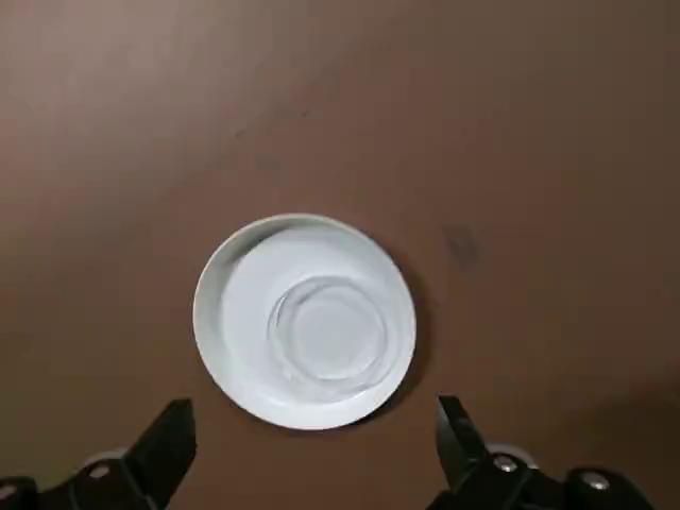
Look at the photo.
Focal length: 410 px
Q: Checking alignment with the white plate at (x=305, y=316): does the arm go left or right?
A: left
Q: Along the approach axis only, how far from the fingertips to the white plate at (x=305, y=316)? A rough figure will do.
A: 19 cm
